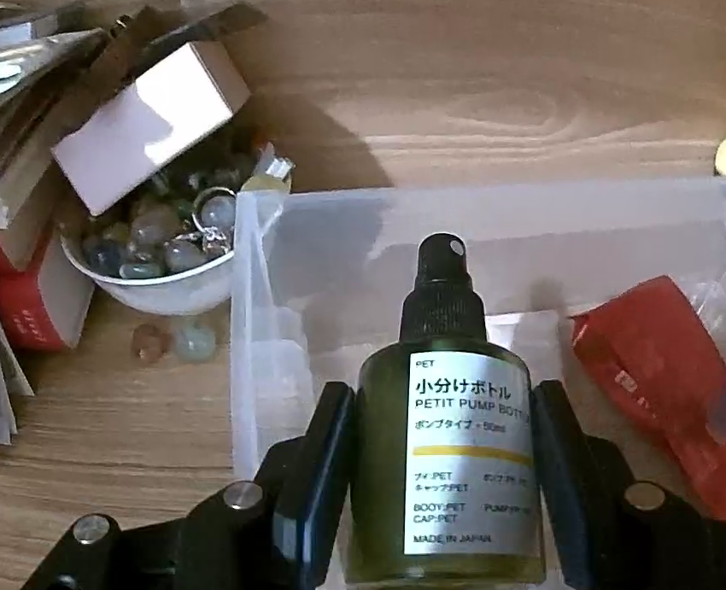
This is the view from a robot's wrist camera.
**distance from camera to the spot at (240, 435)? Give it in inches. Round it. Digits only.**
5

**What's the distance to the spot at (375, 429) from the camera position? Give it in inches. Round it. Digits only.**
4

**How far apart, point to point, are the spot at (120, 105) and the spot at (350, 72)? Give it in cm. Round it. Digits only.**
12

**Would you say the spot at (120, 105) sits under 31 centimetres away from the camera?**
yes

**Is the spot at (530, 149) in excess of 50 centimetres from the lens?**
no

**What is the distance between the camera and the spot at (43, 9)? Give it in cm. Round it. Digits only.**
20

